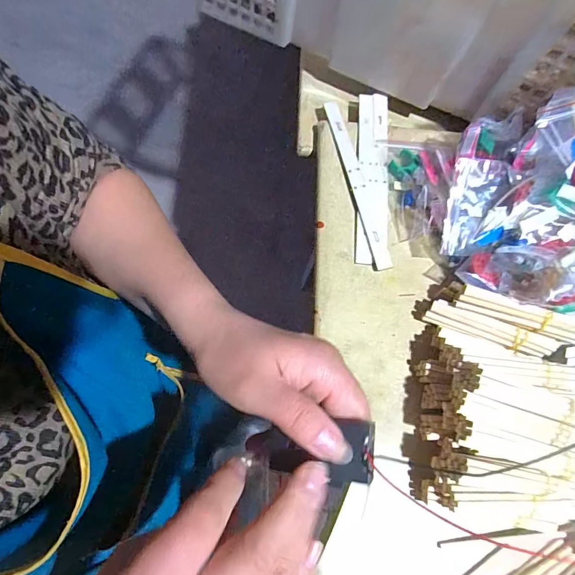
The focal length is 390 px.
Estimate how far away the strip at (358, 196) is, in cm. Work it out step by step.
Opposite edges: (335, 104), (382, 271)
Actual size: about 17.3 cm
Size in the image = sqrt((382 - 335)^2 + (271 - 104)^2) = 173 px
Depth = focal length * actual size / size in the image = 390 * 17.3 / 173 = 39.0 cm
